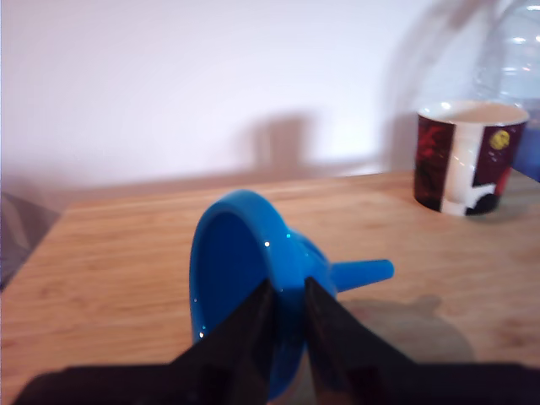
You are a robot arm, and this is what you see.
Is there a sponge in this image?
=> no
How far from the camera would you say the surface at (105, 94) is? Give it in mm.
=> 473 mm
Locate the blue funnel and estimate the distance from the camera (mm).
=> (245, 279), 178 mm
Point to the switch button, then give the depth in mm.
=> No switch button in view, so I can't say.
